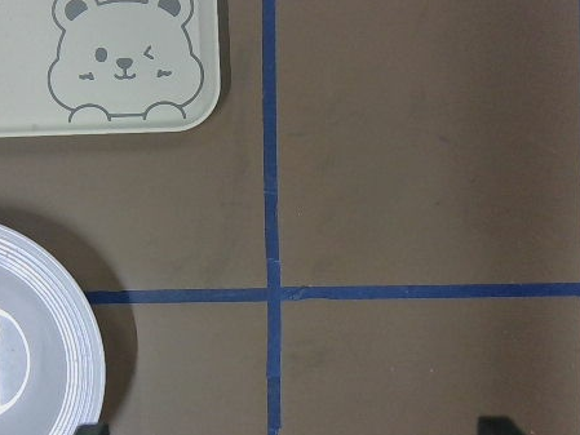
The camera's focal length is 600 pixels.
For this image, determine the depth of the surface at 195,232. 17.6 inches from the camera.
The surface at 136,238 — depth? 17.5 inches or so.
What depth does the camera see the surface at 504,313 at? Estimated at 18.3 inches.
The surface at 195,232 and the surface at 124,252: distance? That's roughly 2.2 inches.
